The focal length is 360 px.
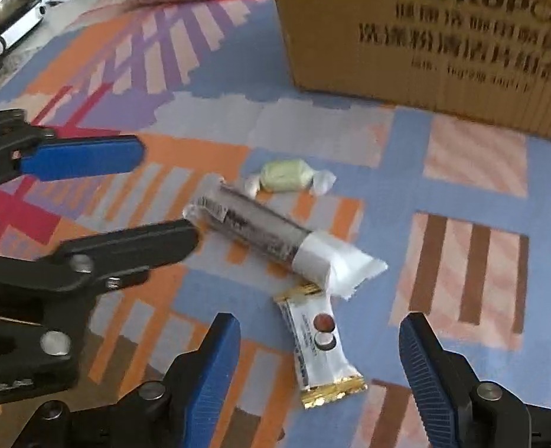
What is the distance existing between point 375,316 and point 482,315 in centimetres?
4.9

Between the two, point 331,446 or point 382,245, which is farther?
point 382,245

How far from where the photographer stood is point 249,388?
5.82 inches

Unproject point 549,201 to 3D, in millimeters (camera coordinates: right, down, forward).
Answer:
(149, -12, 158)

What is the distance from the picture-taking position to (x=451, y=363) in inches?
3.28

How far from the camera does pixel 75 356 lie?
0.08 m

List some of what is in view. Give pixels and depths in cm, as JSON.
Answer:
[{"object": "cardboard box", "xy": [480, 5], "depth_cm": 13.4}, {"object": "long dark cookie tube", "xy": [273, 238], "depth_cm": 16.8}, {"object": "pale green wrapped candy", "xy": [288, 176], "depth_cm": 19.6}]

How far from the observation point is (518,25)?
0.13m

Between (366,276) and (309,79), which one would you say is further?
(309,79)

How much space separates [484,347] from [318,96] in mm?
190

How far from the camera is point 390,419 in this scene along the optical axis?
0.415 ft

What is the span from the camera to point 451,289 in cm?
14.9

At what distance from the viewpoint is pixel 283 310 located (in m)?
0.16

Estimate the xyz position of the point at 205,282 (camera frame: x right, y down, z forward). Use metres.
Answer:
(-0.036, 0.029, 0.182)

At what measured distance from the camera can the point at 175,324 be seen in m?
0.17

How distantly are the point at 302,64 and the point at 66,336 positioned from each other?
0.21 m

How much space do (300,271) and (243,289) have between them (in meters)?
0.03

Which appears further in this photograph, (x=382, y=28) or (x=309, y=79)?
(x=309, y=79)
